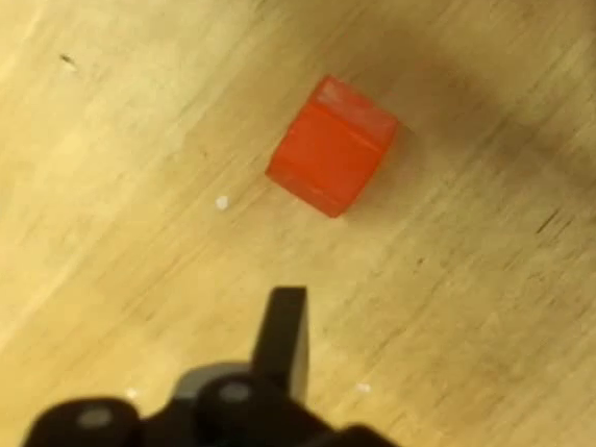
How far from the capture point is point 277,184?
254mm

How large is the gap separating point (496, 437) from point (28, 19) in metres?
0.226

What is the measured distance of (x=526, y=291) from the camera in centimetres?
27.5

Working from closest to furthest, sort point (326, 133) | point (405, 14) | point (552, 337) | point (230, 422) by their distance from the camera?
point (230, 422), point (326, 133), point (405, 14), point (552, 337)

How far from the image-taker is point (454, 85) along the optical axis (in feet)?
0.852

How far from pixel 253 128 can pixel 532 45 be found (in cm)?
10.0

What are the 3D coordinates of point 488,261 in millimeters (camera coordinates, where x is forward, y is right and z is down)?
(273, 70, 14)

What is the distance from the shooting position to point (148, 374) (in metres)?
0.297

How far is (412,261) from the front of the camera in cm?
27.6

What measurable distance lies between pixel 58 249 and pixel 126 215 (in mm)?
28

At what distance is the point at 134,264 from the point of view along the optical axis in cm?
28.6

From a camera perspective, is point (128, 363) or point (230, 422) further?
point (128, 363)

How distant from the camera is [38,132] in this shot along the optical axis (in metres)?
0.278

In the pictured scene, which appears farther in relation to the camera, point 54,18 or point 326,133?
point 54,18

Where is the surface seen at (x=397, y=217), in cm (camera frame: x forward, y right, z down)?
(27.3, 3.6, -0.2)

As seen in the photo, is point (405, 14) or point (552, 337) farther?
point (552, 337)

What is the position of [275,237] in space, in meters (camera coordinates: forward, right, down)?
(0.279, -0.008, 0.005)

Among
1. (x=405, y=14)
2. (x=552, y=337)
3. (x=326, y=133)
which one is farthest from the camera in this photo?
(x=552, y=337)

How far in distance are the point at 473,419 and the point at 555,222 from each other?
0.274 feet

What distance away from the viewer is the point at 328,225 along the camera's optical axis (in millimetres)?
276

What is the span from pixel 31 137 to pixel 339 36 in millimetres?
112

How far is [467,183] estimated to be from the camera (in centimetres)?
26.7

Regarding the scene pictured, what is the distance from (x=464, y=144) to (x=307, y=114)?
0.064 m
